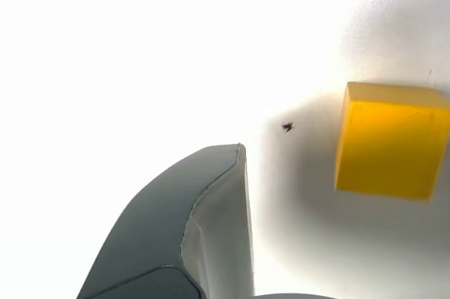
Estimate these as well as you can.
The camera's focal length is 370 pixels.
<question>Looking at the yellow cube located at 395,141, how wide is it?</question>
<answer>4.1 cm</answer>
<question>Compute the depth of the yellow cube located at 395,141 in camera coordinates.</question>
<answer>14.7 cm</answer>
